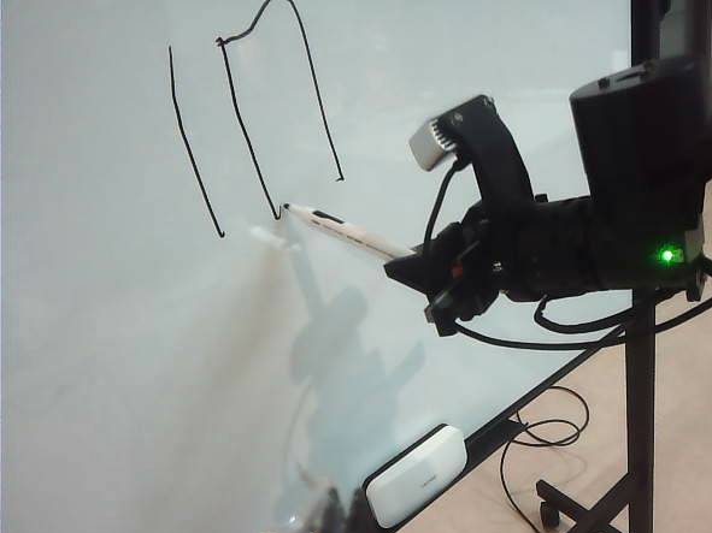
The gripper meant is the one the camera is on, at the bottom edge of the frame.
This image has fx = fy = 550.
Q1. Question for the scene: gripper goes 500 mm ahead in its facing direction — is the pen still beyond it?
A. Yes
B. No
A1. B

